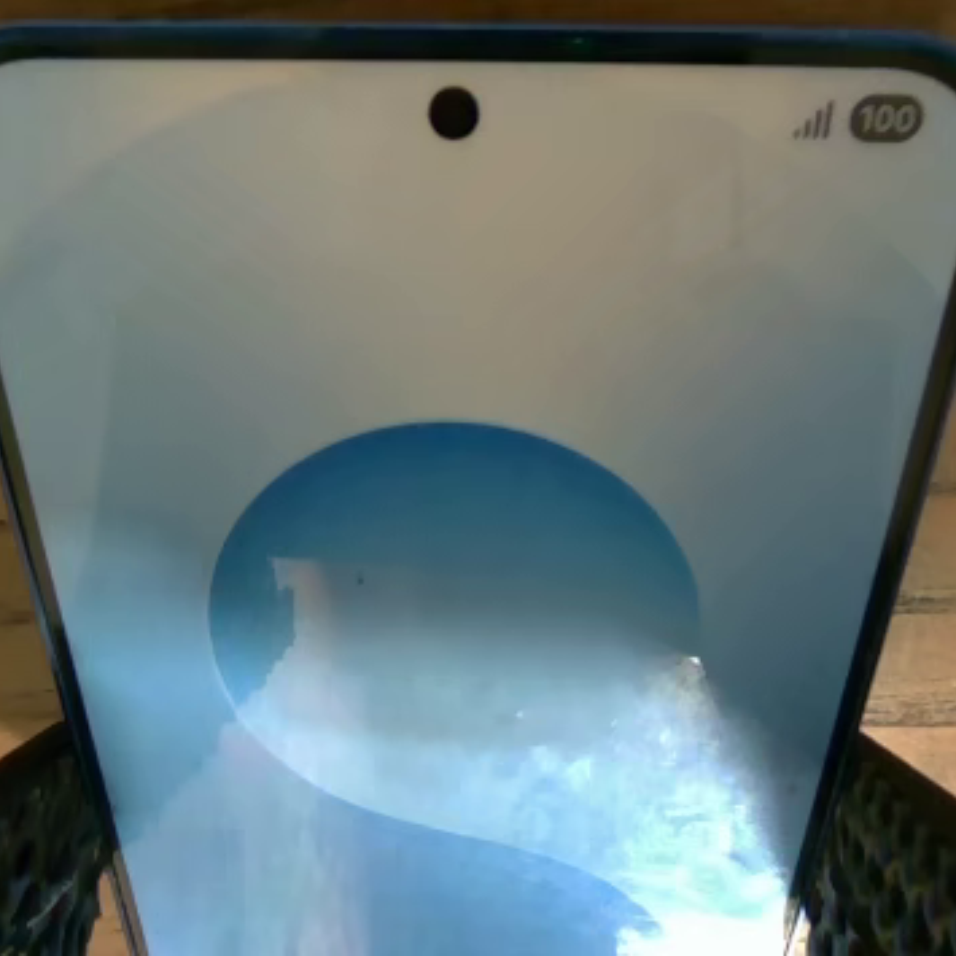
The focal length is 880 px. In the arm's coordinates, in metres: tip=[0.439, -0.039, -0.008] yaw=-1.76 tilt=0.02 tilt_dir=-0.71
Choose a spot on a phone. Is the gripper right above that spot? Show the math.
Phone: pixel (469, 311)
Spot straight below the gripper: (458, 781)
Gap right in the image ≈ 0.001 m
Gap up in the image ≈ 0.054 m
Image right, in the arm's axes = (cos(yaw), sin(yaw)) = (cos(-1.76), sin(-1.76)) = (-0.188, -0.982)
Image up, in the arm's axes = (-sin(yaw), cos(yaw)) = (0.982, -0.188)
Move = gap right · image right + gap up · image up = 0.001 · (-0.188, -0.982) + 0.054 · (0.982, -0.188) = (0.053, -0.011) m
Target = tip + move = (0.439, -0.039) + (0.053, -0.011) = (0.492, -0.050) m
Distance to move = √(0.053² + (-0.011)²) = 0.054 m
Lined up (within 0.02 m)? 0.054 ≥ 0.02, so no
